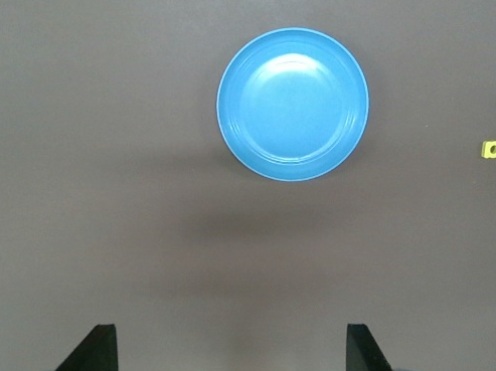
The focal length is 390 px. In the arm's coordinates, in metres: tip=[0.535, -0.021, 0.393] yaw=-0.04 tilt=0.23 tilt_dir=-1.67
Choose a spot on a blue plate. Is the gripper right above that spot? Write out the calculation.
Blue plate: pixel (294, 104)
Spot straight below the gripper: (253, 142)
Gap right in the image: about 0.056 m
Gap up in the image: about 0.050 m
Image right, in the arm's axes = (cos(yaw), sin(yaw)) = (cos(-0.04), sin(-0.04)) = (0.999, -0.040)
Image up, in the arm's axes = (-sin(yaw), cos(yaw)) = (0.040, 0.999)
Move = gap right * image right + gap up * image up = 0.056 * (0.999, -0.040) + 0.050 * (0.040, 0.999) = (0.058, 0.048) m
Goal = tip + move = (0.535, -0.021) + (0.058, 0.048) = (0.593, 0.027) m
Distance to move = sqrt(0.058^2 + 0.048^2) = 0.075 m
Lined up (within 0.02 m)? 0.075 >= 0.02, so no
